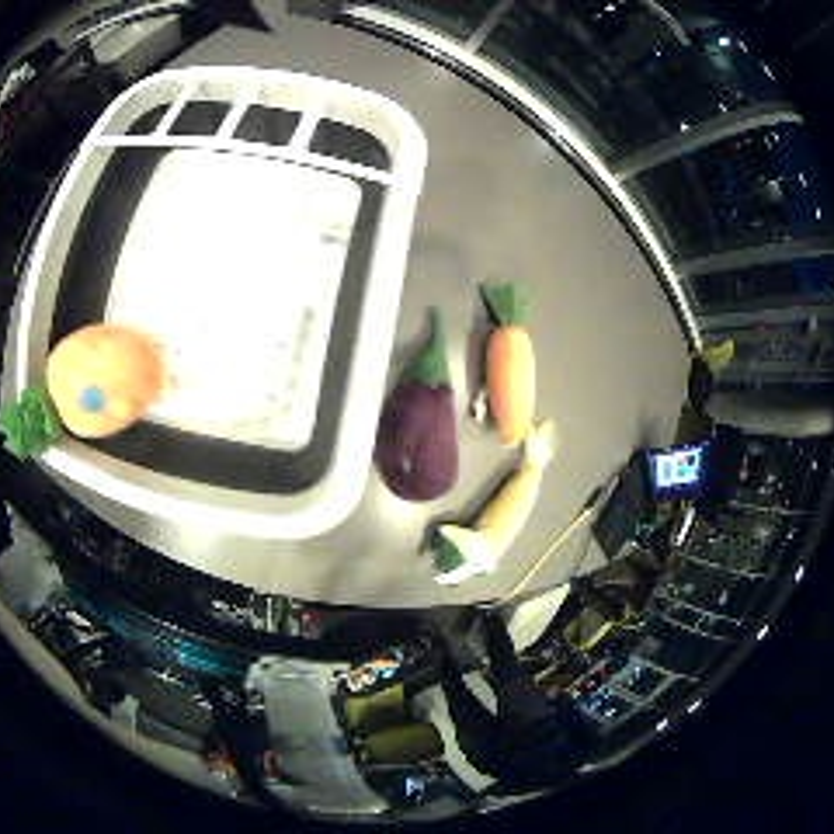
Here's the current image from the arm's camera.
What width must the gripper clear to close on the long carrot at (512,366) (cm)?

~5.7 cm

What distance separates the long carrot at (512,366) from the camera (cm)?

~29.7 cm

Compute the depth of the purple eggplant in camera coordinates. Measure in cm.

~23.7 cm

